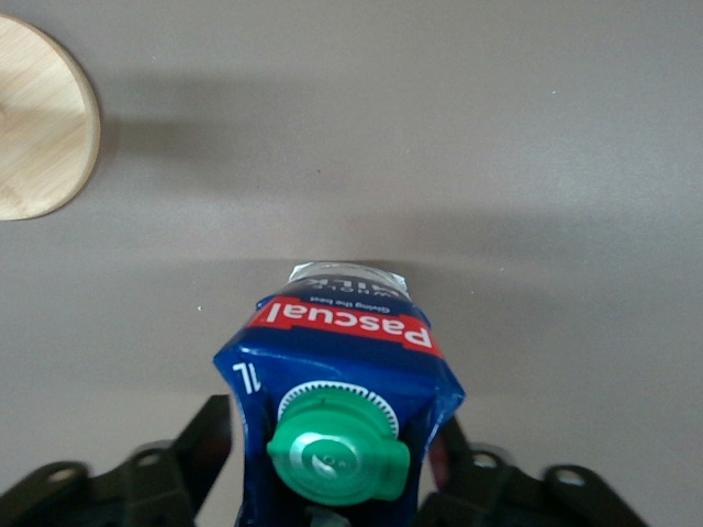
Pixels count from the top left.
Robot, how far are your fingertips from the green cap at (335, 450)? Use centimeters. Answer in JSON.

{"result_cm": 7.0}

